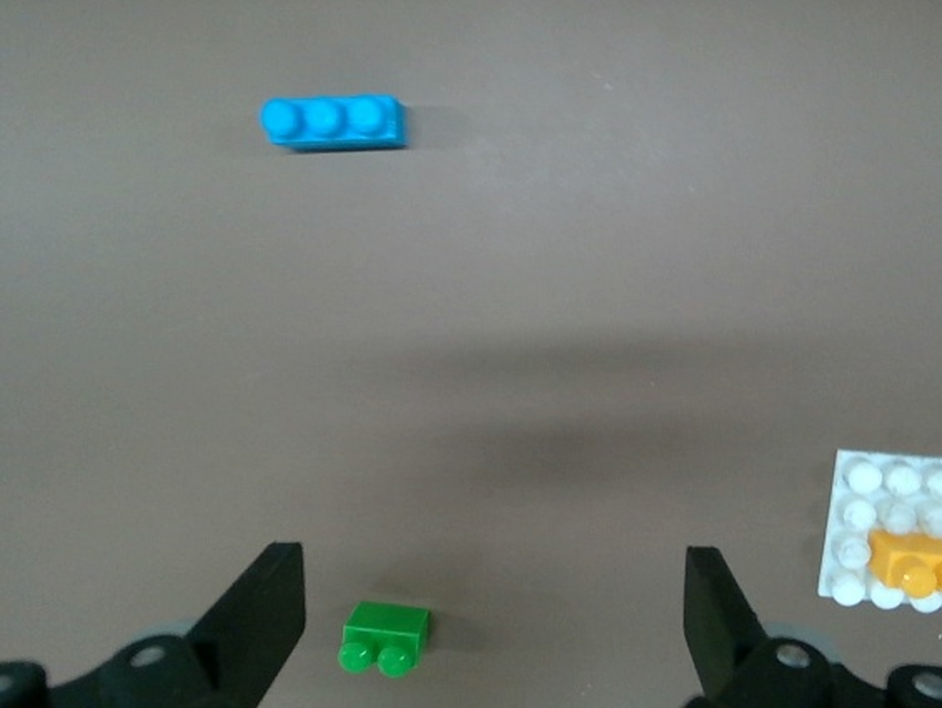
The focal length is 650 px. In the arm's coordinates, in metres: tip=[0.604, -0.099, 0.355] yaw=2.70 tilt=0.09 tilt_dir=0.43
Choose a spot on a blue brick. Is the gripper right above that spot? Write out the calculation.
Blue brick: at (363, 120)
Going straight down, the gripper lands at: (549, 324)
Offset right in the picture ≈ -0.129 m
Offset up in the picture ≈ 0.157 m
Picture right, in the arm's axes = (cos(yaw), sin(yaw)) = (cos(2.70), sin(2.70)) = (-0.904, 0.427)
Picture up, in the arm's axes = (-sin(yaw), cos(yaw)) = (-0.427, -0.904)
Move = offset right × picture right + offset up × picture up = -0.129 × (-0.904, 0.427) + 0.157 × (-0.427, -0.904) = (0.050, -0.197) m
New position = tip + move = (0.604, -0.099) + (0.050, -0.197) = (0.654, -0.296) m
Distance to move = √(0.050² + (-0.197)²) = 0.203 m
Lined up (within 0.02 m)? 0.203 ≥ 0.02, so no
